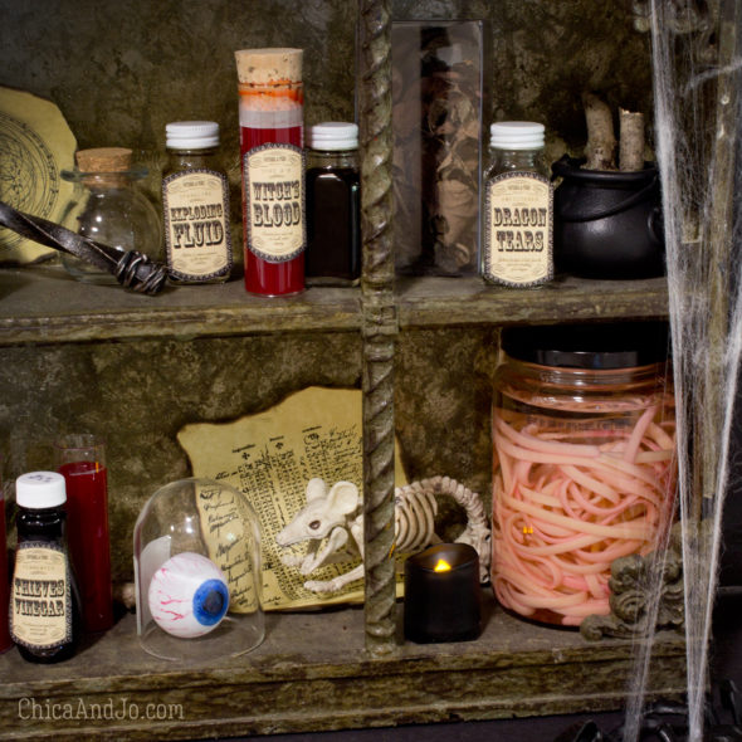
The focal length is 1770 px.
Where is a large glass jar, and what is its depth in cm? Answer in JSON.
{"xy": [577, 463], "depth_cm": 95.2}
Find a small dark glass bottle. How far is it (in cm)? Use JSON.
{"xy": [43, 572], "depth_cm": 93.0}
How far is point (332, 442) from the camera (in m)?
1.03
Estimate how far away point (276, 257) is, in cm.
90.8
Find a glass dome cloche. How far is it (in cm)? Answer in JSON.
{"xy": [198, 572], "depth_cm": 95.5}
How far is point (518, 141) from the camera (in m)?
0.91
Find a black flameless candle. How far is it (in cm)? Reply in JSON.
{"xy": [443, 594], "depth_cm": 95.2}
